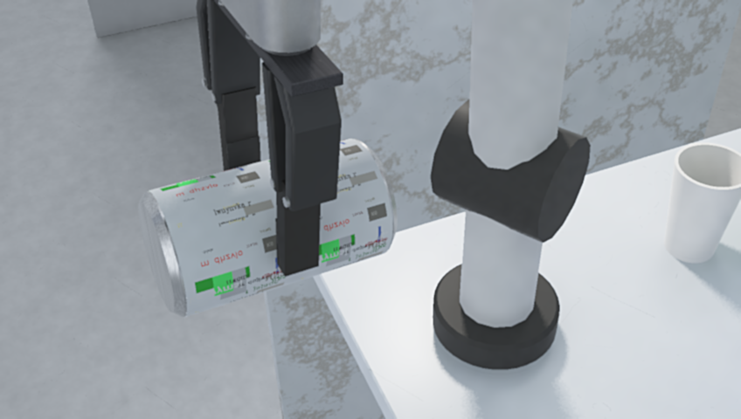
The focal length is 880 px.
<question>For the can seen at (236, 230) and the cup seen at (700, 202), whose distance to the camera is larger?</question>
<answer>the cup</answer>
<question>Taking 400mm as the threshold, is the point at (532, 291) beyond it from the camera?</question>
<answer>yes</answer>
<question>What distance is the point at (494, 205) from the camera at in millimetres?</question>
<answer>710mm</answer>
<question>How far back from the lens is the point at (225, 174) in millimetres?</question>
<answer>446mm</answer>
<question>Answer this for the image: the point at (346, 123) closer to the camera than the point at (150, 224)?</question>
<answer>no</answer>
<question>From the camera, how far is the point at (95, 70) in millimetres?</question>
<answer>2821mm</answer>
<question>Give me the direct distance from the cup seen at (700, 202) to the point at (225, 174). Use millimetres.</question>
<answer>577mm</answer>
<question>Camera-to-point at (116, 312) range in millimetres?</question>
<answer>2041mm</answer>
